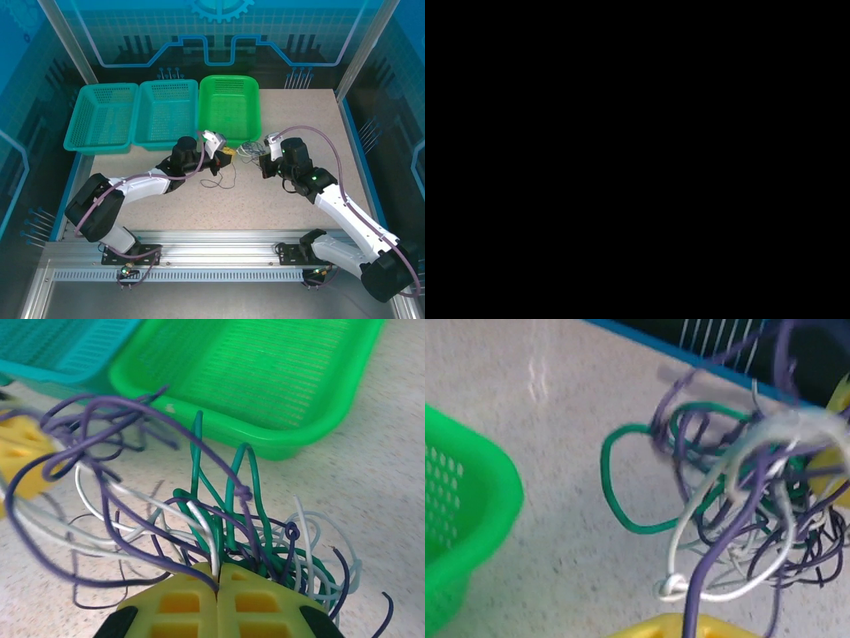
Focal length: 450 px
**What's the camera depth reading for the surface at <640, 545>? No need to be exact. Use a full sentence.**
In camera coordinates, the surface at <640, 545> has a depth of 0.36 metres.

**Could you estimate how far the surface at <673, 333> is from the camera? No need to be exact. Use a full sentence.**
From the viewpoint of this photo, the surface at <673, 333> is 0.68 metres away.

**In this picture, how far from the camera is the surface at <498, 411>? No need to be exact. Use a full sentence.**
The estimated depth of the surface at <498, 411> from the camera is 0.47 metres.

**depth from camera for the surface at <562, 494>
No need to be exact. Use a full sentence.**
Seen from the camera, the surface at <562, 494> lies at a depth of 0.39 metres.

